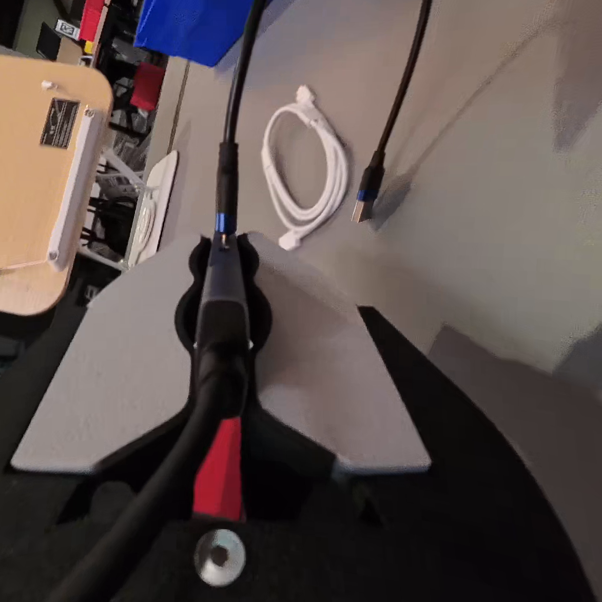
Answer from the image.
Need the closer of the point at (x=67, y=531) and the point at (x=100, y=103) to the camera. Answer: the point at (x=67, y=531)
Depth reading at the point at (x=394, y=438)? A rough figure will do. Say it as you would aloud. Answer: seven centimetres
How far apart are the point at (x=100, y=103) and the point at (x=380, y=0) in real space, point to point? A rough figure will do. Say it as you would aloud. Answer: forty centimetres
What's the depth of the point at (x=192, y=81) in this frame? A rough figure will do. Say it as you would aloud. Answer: fifty-nine centimetres
